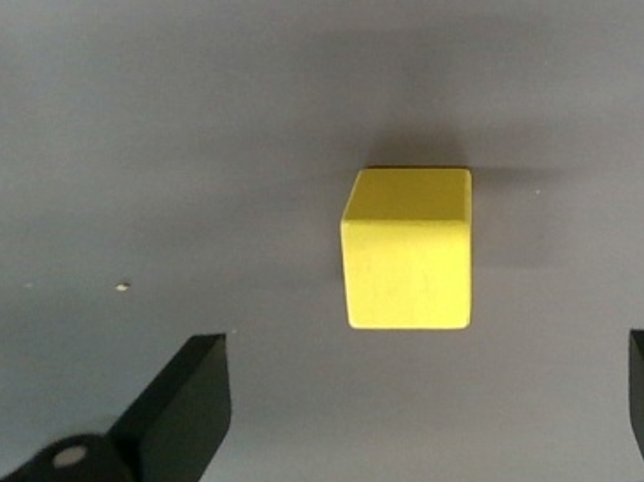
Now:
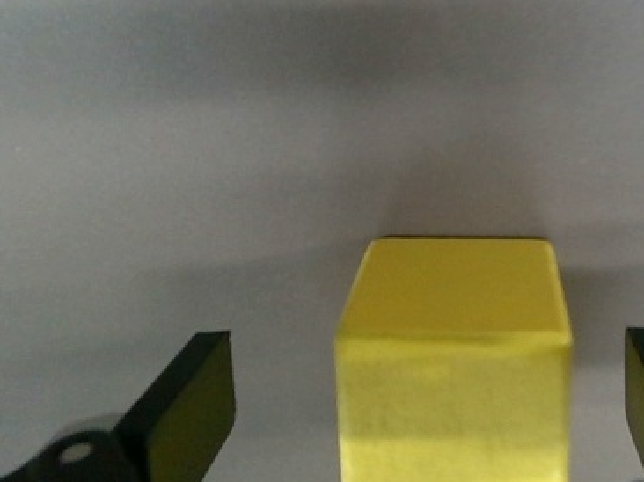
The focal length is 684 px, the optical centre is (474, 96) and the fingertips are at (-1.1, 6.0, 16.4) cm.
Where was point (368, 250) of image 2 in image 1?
[358, 177]
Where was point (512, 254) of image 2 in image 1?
[445, 176]
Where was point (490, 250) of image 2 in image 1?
[432, 173]
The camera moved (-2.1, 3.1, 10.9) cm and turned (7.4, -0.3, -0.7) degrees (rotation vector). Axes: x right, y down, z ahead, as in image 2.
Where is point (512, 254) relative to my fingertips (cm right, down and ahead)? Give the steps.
Same point in image 1: (445, 176)
Lens distortion: small
Without the rotation = (445, 176) rotated by (-7.4, 0.3, 0.7) degrees = (446, 267)
Disparity in x = 446 - 512 = -66 px
Pixels from centre = 446 - 474 = -28 px
Depth = (focal length * move right - pixels from centre * move ahead) / disparity = (684 * (-2.1) - (-28) * 10.9) / (-66) = (-1436.4 - (-305.2)) / (-66) = -1131.2 / (-66) = 17.1 cm
Right of the camera = (x - centre x) * depth / focal length = (512 - 474) * 17.1 / 684 = 1.0 cm
Down from the camera = (y - centre y) * depth / focal length = (254 - 96) * 17.1 / 684 = 4.0 cm
From the fingertips = (right, down, depth) - fingertips = (1.0, 4.0, 17.1) - (-1.1, 6.0, 16.4) = (2.1, -2.0, 0.7) cm
Between the fingers? no
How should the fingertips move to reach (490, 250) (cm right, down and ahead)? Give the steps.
Same point in image 1: (432, 173)
Lens distortion: small
Without the rotation = (432, 173) rotated by (-7.4, 0.3, 0.7) degrees = (433, 264)
Disparity in x = 433 - 490 = -57 px
Pixels from centre = 433 - 474 = -41 px
Depth = (focal length * move right - pixels from centre * move ahead) / disparity = (684 * (-2.1) - (-41) * 10.9) / (-57) = (-1436.4 - (-446.9)) / (-57) = -989.5 / (-57) = 17.4 cm
Right of the camera = (x - centre x) * depth / focal length = (490 - 474) * 17.4 / 684 = 0.4 cm
Down from the camera = (y - centre y) * depth / focal length = (250 - 96) * 17.4 / 684 = 3.9 cm
From the fingertips = (right, down, depth) - fingertips = (0.4, 3.9, 17.4) - (-1.1, 6.0, 16.4) = (1.5, -2.1, 1.0) cm
Between the fingers? no
